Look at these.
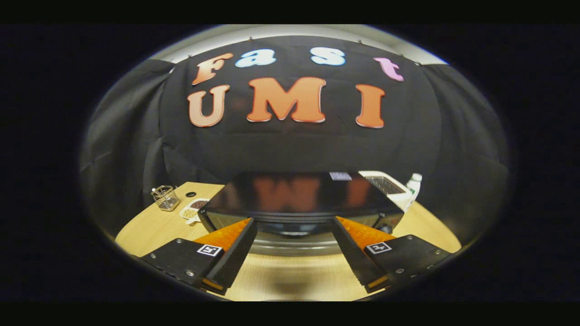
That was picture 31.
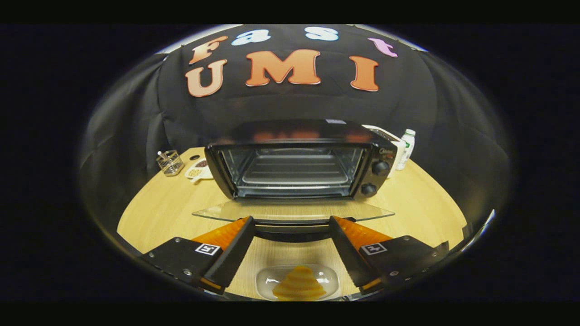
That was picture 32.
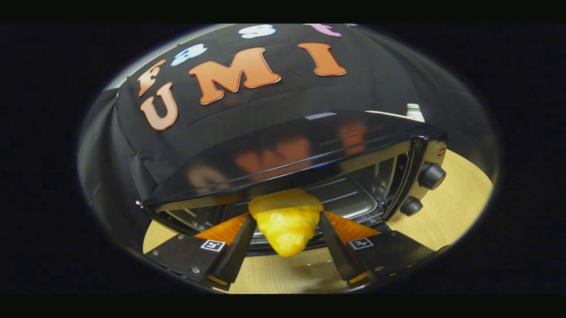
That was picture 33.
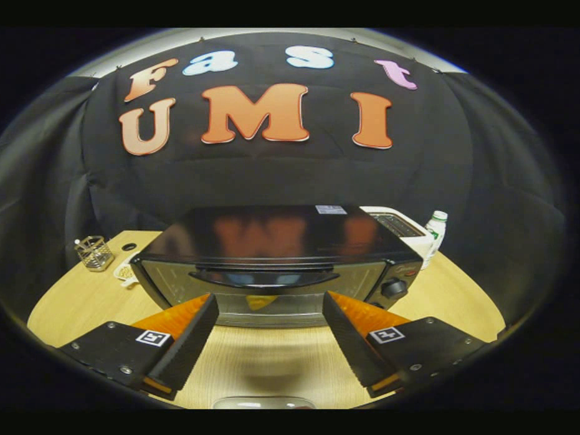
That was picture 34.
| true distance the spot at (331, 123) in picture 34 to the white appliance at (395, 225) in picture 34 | 41.7 cm |
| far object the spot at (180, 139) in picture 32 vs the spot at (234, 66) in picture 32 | the spot at (180, 139) in picture 32 |
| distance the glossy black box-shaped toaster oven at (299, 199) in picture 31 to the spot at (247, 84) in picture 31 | 65.0 cm |
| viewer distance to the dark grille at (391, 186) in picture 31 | 39.8 cm |
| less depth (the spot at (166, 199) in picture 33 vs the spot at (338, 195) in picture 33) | the spot at (166, 199) in picture 33 |
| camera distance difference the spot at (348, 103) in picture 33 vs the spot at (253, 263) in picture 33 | 33.6 cm |
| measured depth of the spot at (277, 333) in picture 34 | 29.6 cm |
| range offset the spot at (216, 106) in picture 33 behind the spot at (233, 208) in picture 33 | 24.2 cm |
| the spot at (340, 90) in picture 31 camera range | 55.7 cm |
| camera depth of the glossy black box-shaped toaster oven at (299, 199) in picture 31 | 26.1 cm |
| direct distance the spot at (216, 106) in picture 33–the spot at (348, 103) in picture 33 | 57.2 cm |
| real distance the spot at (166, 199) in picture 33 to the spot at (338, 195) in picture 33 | 25.4 cm |
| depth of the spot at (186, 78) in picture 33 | 41.5 cm |
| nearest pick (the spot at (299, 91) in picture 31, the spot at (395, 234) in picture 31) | the spot at (395, 234) in picture 31 |
